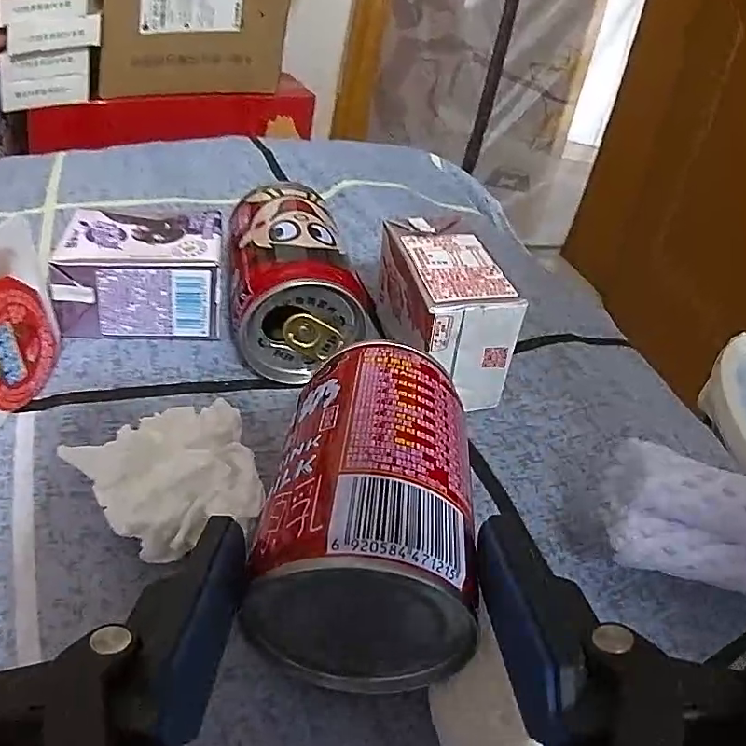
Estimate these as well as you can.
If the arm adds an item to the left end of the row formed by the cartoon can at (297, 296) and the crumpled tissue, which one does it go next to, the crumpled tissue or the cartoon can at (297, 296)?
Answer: The crumpled tissue
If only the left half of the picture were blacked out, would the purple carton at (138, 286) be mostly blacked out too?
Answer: Yes
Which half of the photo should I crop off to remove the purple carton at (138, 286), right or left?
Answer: Left
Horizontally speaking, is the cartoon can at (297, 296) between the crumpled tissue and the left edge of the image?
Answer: No
